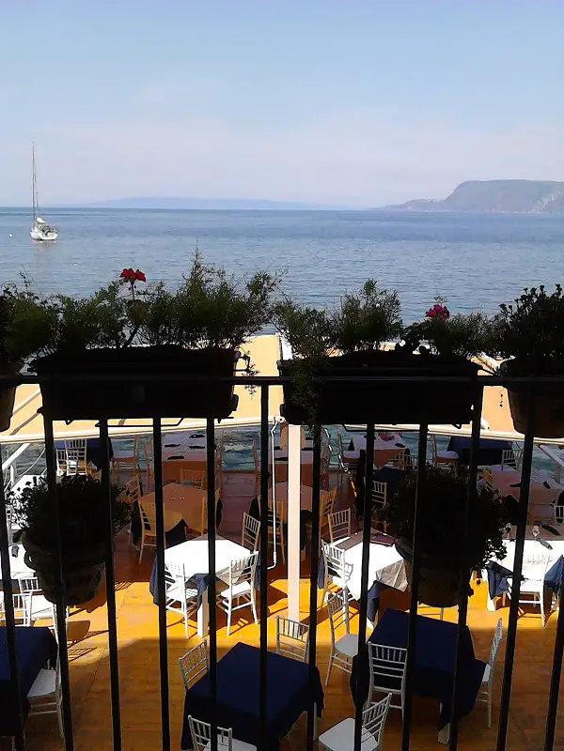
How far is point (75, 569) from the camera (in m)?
1.819
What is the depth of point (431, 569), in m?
1.831
